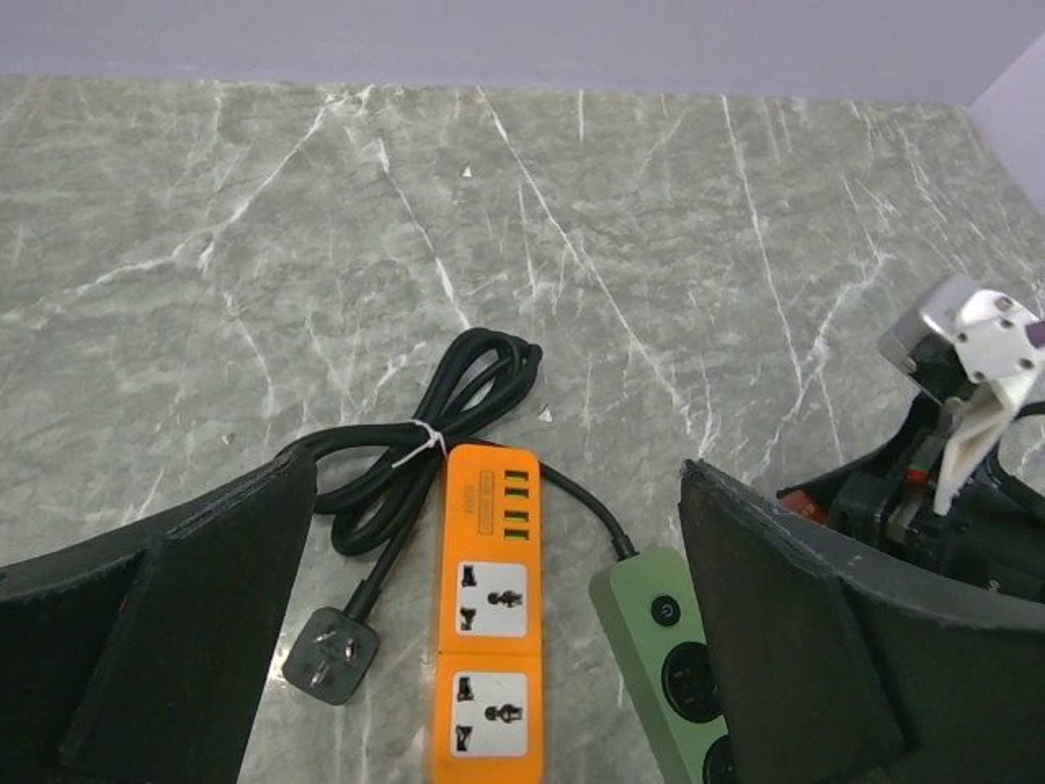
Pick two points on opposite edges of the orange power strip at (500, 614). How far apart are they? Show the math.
True size: about 4.7 cm
Edge pixels: (440, 614), (539, 614)
Size in the image = 539 - 440 = 99 px
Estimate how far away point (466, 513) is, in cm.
31.8
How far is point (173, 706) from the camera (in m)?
0.092
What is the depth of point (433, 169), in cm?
45.8
